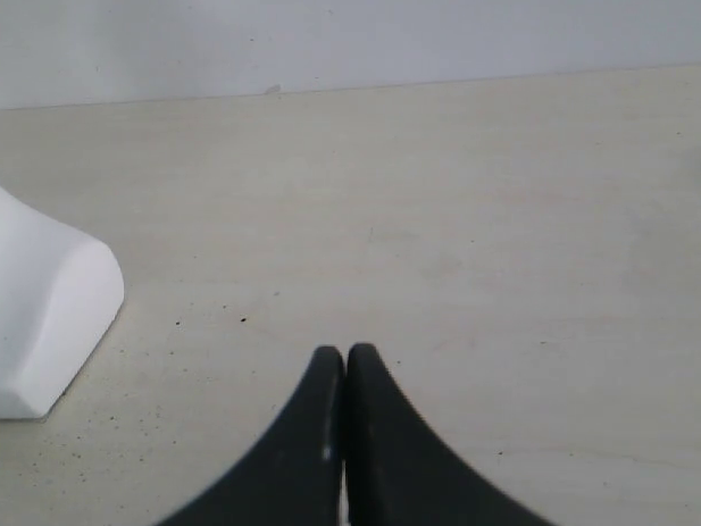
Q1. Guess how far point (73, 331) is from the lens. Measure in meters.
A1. 0.357 m

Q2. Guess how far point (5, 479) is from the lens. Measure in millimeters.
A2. 310 mm

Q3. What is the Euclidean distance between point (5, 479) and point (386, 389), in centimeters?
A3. 30.3 cm

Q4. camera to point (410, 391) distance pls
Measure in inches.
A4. 12.6 in

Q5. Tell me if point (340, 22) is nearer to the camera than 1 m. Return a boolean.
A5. true

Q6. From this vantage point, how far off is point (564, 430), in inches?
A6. 11.4 in

